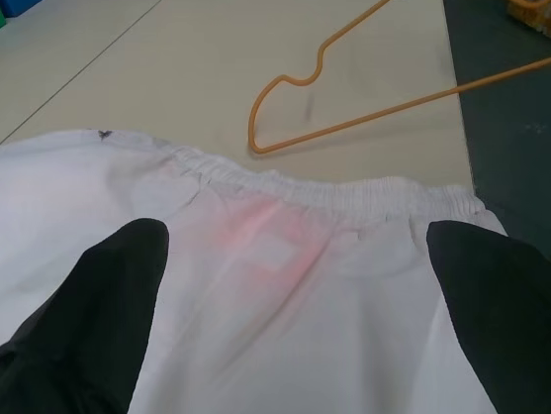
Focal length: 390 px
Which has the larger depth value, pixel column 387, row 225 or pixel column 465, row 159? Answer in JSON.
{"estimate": "pixel column 465, row 159"}

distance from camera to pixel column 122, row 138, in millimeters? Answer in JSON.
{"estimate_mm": 279}

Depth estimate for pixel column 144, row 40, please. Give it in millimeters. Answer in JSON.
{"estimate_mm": 472}

